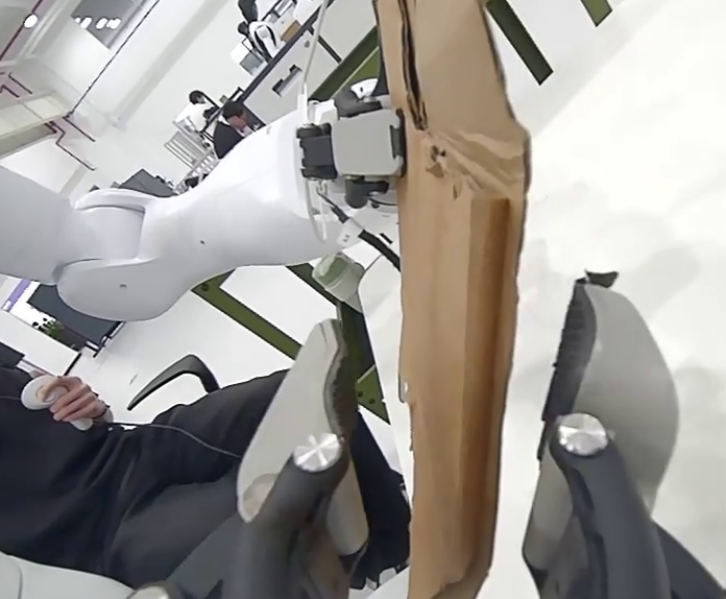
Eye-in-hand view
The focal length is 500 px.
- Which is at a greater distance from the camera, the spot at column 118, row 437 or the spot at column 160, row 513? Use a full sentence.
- For the spot at column 118, row 437 versus the spot at column 160, row 513, the deeper object is the spot at column 118, row 437.
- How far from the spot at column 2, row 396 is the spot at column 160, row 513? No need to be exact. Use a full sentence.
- The distance from the spot at column 160, row 513 to the spot at column 2, row 396 is 39 centimeters.
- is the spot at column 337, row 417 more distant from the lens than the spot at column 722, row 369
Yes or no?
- no
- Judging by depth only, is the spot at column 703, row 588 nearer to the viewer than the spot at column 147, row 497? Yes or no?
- yes
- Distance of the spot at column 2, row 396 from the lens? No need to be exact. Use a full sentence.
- From where the picture was taken, the spot at column 2, row 396 is about 101 centimeters away.
